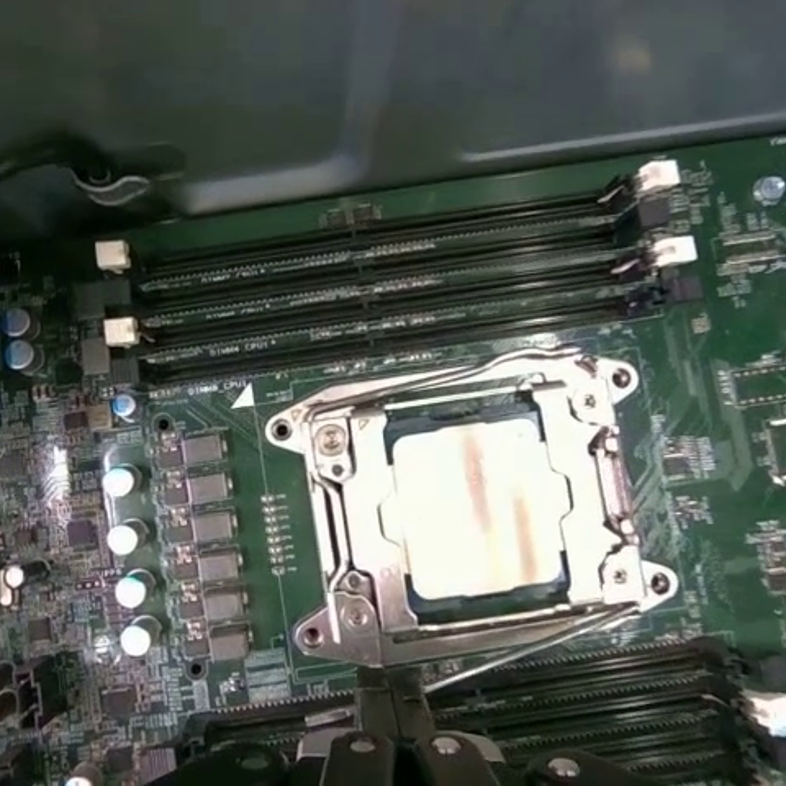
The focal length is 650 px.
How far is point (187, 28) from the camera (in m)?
0.11
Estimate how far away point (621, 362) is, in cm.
18.0
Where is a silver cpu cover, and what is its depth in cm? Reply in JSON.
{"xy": [470, 487], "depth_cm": 17.1}
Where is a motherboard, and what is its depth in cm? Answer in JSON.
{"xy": [251, 457], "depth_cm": 17.6}
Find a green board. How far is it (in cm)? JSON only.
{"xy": [721, 424], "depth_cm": 18.0}
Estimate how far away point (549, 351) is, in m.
0.18
